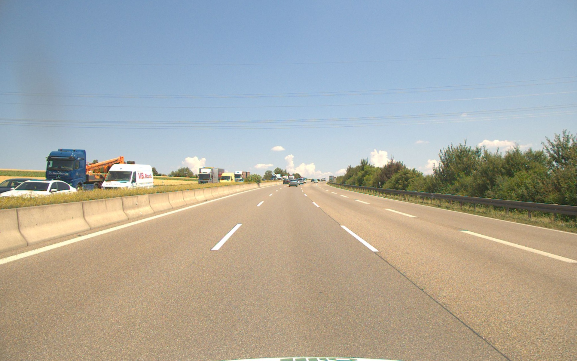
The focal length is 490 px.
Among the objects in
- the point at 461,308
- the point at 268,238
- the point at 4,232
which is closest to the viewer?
the point at 461,308

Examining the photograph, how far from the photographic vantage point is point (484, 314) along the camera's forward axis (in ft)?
19.0

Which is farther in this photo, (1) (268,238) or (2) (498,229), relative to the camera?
(2) (498,229)

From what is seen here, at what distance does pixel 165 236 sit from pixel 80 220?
274 centimetres

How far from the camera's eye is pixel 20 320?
17.1ft

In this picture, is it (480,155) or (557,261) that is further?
(480,155)

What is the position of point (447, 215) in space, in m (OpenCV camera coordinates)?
(7.25, 1.70, 22.82)

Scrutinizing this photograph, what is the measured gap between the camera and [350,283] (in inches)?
290

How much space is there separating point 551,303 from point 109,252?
26.9 ft

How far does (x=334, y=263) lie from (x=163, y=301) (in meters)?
3.80

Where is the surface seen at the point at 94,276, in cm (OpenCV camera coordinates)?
(-310, 147, 755)

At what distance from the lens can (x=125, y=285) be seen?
7037 millimetres

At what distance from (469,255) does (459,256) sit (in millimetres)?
265

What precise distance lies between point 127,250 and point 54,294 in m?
4.03

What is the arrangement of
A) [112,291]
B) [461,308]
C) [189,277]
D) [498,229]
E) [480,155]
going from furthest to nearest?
[480,155] → [498,229] → [189,277] → [112,291] → [461,308]

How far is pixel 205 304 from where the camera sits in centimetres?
604

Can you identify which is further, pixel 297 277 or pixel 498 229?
pixel 498 229

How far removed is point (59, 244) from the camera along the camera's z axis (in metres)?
11.2

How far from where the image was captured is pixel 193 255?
9.90 metres

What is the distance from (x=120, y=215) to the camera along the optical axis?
55.8 ft

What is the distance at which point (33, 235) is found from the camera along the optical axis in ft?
36.5

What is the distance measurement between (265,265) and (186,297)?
261 centimetres

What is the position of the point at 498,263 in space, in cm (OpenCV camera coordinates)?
(399, 159, 943)
